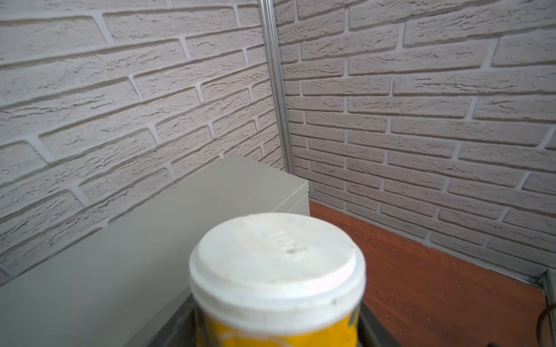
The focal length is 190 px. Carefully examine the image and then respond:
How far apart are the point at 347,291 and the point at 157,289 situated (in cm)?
22.4

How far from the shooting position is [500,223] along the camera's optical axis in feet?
1.55

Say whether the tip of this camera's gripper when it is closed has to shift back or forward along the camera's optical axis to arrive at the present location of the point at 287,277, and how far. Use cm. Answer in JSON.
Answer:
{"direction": "back", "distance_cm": 3.7}

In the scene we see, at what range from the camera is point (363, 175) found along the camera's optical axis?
0.65 metres

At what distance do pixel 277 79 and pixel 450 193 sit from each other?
588mm

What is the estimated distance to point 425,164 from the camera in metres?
0.51

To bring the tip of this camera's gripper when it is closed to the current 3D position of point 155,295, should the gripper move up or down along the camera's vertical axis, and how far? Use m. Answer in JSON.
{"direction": "down", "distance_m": 0.060}

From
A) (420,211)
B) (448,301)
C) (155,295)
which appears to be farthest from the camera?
(420,211)

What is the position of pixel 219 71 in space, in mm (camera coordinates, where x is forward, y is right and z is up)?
(529, -146, 276)

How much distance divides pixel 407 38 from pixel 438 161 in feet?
0.92

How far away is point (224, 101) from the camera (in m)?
0.56

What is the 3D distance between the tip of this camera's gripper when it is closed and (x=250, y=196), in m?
0.21

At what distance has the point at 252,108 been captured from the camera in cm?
64.7

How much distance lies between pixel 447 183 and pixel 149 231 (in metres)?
0.67

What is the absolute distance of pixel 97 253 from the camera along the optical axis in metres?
0.27

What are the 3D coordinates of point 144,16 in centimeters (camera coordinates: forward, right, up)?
(38.4, -25.2, 30.2)

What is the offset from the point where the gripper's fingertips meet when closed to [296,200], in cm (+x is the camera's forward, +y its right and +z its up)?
(20.9, 3.6, 2.2)

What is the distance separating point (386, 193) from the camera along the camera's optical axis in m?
0.63

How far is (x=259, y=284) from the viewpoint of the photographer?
5.6cm

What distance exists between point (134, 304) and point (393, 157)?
0.62 metres

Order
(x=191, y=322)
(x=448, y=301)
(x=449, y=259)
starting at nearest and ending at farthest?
(x=191, y=322)
(x=448, y=301)
(x=449, y=259)

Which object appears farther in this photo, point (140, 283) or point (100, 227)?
point (100, 227)

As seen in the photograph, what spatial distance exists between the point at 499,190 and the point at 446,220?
0.14m

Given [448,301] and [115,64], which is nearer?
[115,64]

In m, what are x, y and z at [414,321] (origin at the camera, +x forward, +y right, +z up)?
(0.434, 0.315, -0.291)

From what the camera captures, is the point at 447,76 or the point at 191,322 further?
the point at 447,76

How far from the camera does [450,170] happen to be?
18.90 inches
